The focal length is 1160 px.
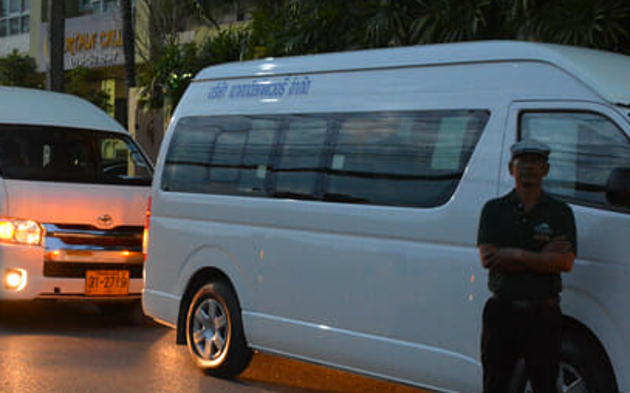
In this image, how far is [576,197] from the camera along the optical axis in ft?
19.8

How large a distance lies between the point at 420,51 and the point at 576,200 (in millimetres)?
1605

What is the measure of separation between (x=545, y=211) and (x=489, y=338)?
701 millimetres

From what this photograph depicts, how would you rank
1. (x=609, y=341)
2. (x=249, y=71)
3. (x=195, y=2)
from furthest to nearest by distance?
(x=195, y=2)
(x=249, y=71)
(x=609, y=341)

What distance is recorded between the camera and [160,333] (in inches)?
424

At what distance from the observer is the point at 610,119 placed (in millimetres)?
5995

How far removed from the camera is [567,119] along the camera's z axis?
20.4 feet

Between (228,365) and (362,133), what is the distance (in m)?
2.06

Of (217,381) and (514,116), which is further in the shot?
(217,381)

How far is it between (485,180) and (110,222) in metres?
5.13

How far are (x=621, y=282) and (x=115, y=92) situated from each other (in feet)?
87.5

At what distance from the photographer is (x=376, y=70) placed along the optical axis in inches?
292

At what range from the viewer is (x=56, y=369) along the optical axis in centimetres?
860

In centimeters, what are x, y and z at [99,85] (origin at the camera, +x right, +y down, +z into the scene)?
(-580, -299, 3129)

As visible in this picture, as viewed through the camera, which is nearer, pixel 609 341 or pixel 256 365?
pixel 609 341

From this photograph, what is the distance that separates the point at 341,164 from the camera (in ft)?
24.5

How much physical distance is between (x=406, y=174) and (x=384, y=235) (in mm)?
399

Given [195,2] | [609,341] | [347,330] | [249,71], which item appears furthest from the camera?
[195,2]

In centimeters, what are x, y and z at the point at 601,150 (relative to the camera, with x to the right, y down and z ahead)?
(150, -24, 602)

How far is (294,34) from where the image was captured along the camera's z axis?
14.5 metres

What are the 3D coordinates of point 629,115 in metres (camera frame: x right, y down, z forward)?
(1.62, -0.42, 5.92)

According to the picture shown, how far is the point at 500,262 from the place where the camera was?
5.62 m
